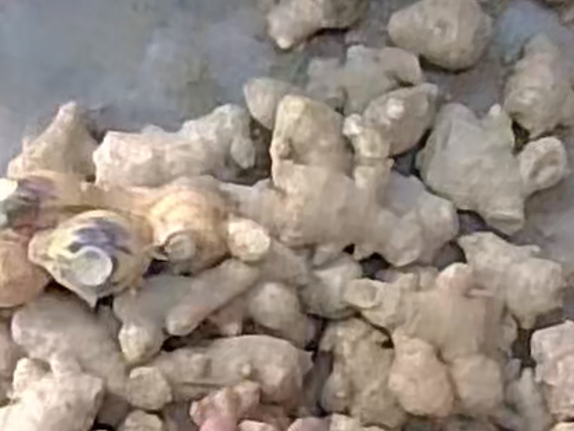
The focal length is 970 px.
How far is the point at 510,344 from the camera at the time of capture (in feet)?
1.902

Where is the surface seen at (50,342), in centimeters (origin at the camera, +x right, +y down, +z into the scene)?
(-12.1, 6.7, 51.7)

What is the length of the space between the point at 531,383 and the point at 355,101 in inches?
8.37

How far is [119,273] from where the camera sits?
0.494m

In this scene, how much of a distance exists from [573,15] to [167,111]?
283mm

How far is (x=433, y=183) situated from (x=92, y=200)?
0.669ft

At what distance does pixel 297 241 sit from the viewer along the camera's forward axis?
55.6cm

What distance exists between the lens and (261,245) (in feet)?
1.728

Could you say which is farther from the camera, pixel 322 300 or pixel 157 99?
pixel 157 99

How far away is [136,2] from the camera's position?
27.47 inches

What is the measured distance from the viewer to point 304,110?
0.566 m

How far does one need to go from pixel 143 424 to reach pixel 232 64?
26.8 centimetres

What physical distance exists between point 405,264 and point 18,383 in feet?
0.742

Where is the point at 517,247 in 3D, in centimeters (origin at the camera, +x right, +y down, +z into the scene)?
(14.2, 1.9, 58.7)

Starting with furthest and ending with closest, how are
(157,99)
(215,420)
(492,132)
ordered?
(157,99), (492,132), (215,420)

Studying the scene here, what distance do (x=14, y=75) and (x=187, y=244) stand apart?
0.254m

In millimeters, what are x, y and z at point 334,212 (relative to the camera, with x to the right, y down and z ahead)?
(28, -1, 556)

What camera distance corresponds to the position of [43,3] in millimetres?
703

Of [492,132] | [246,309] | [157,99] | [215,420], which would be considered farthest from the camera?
[157,99]

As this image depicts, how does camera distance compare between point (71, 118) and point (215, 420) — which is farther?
point (71, 118)

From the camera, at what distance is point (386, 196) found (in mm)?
583

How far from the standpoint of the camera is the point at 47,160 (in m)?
0.632

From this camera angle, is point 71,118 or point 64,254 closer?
point 64,254
